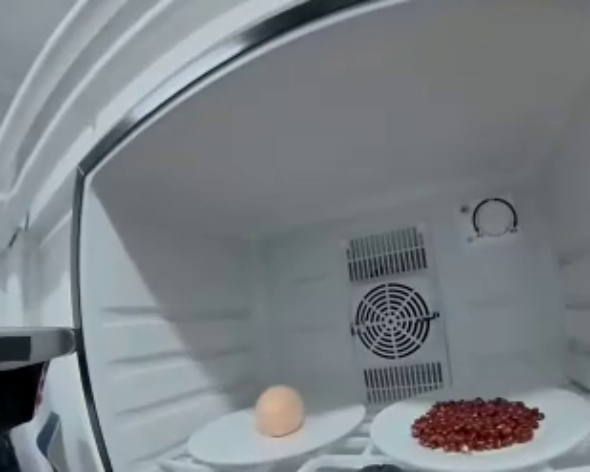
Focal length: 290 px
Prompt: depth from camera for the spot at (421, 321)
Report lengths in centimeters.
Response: 26.3 cm

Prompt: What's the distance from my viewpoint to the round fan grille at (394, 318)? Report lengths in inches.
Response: 11.0 in

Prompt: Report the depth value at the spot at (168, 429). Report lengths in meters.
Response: 0.220 m

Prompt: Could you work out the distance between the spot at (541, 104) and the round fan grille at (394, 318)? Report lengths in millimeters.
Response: 231 mm

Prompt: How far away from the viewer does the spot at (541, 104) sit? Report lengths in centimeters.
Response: 15.0 cm

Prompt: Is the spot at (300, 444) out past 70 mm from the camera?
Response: yes

